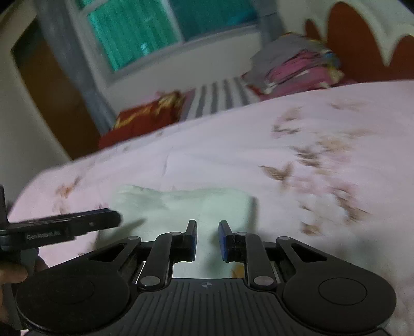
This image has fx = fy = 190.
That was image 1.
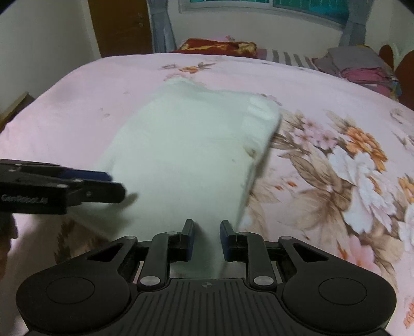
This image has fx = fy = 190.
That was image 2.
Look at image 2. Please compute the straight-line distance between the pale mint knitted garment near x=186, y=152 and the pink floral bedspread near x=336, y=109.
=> ~0.30 meters
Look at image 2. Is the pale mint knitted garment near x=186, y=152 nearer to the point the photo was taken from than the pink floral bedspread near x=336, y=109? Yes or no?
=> Yes
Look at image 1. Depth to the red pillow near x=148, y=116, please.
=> ~1.17 meters
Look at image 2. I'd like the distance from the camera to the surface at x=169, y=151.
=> ~0.18 meters
